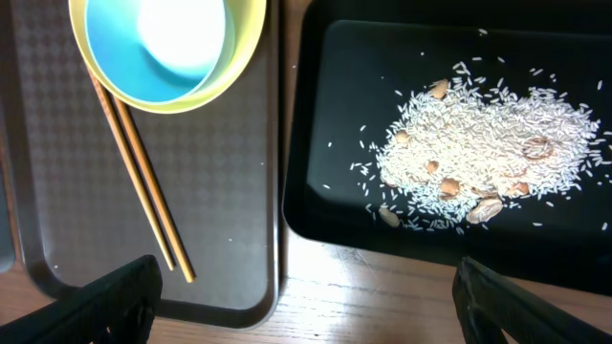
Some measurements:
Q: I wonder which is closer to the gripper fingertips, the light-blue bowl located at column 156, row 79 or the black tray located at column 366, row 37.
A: I'd say the black tray.
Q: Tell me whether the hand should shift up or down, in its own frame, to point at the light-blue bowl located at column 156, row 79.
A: It's up in the gripper's frame.
